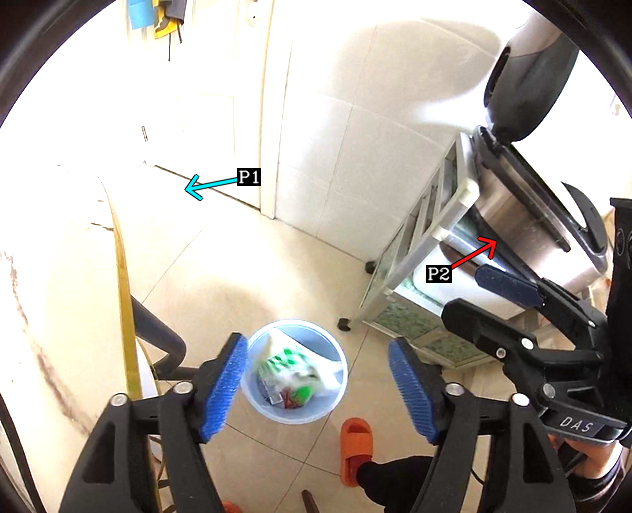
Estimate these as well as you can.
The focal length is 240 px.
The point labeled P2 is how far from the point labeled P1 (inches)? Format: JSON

{"answer_in": 51.1}

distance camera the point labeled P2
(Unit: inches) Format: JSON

{"answer_in": 13.4}

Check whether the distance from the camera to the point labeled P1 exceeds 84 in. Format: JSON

{"answer": false}

